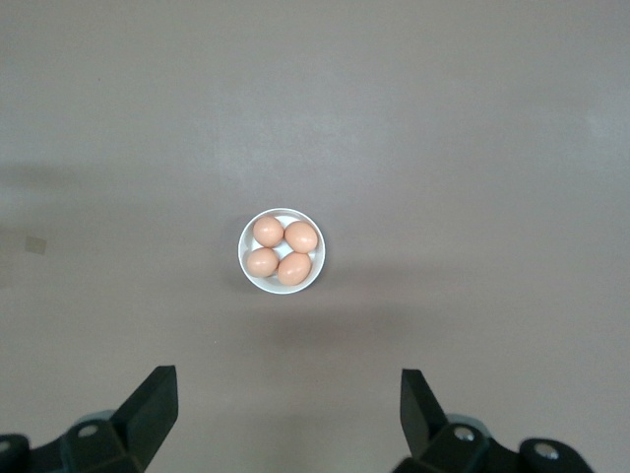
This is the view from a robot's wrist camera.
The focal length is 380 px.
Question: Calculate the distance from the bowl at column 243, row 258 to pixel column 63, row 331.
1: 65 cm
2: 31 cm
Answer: 2

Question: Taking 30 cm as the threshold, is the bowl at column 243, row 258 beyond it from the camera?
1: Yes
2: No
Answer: 1

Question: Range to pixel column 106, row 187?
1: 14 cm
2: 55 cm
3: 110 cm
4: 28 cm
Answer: 2

